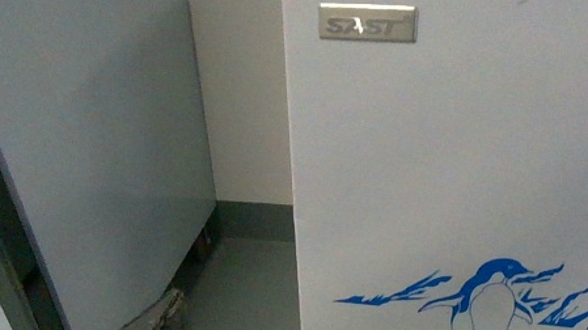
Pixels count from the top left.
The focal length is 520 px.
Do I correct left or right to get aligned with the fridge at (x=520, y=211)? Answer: I'd say right.
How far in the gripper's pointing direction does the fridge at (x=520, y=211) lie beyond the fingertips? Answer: About 0.297 m along the axis.
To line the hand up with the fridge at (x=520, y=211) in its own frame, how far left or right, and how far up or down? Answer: Shift 0.135 m to the right and 0.154 m down.
